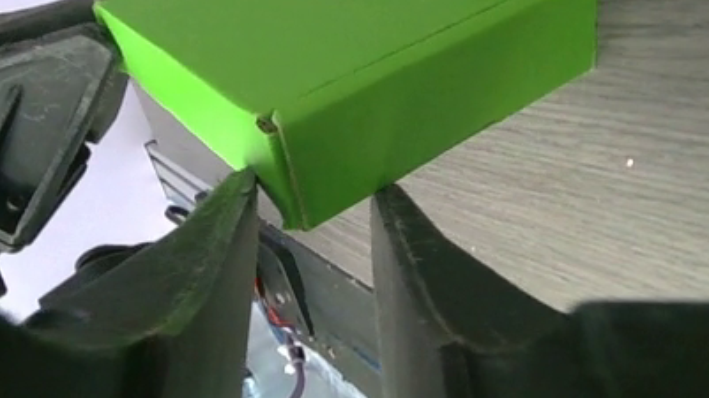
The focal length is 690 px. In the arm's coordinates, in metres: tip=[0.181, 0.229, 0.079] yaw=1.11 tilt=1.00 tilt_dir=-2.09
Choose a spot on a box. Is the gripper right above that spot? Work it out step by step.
Box: at (331, 55)
Going straight down, the gripper lands at: (547, 72)
Offset right in the image ≈ -0.010 m
Offset up in the image ≈ 0.026 m
Image right, in the arm's axes = (cos(yaw), sin(yaw)) = (cos(1.11), sin(1.11)) = (0.445, 0.896)
Image up, in the arm's axes = (-sin(yaw), cos(yaw)) = (-0.896, 0.445)
Move = offset right * image right + offset up * image up = -0.010 * (0.445, 0.896) + 0.026 * (-0.896, 0.445) = (-0.028, 0.003) m
New position = tip + move = (0.181, 0.229) + (-0.028, 0.003) = (0.153, 0.232) m
Distance to move = sqrt((-0.028)^2 + 0.003^2) = 0.028 m
Lined up (within 0.02 m)? 0.028 >= 0.02, so no
